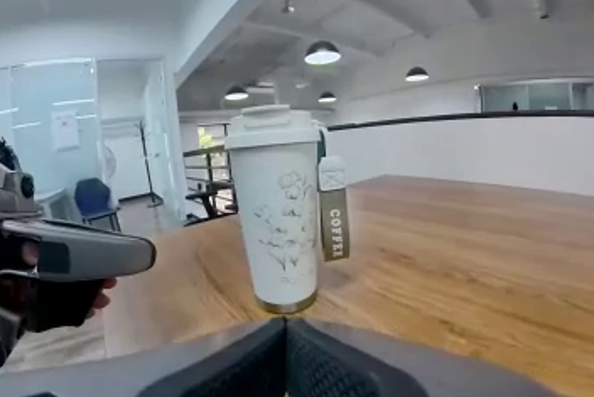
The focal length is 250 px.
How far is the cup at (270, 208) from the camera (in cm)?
23.4
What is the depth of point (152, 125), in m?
4.129
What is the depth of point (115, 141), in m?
4.527
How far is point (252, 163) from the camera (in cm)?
21.9
